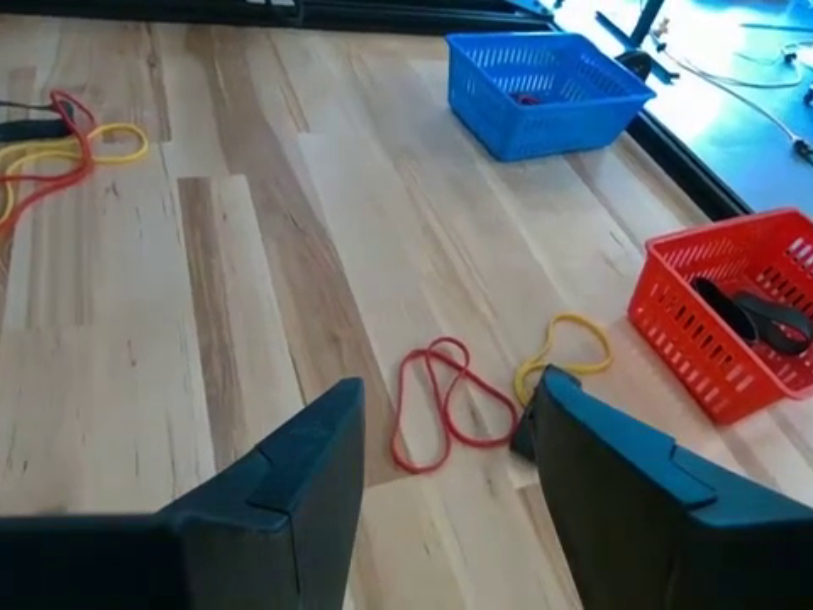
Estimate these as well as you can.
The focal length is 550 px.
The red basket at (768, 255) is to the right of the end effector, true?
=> yes
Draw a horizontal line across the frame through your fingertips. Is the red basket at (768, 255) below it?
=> No.
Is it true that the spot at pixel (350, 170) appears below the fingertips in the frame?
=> No.
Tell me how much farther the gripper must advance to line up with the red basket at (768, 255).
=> The red basket at (768, 255) is 0.282 metres ahead.
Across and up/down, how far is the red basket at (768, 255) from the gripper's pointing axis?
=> Go 0.249 metres right and 0.048 metres down.
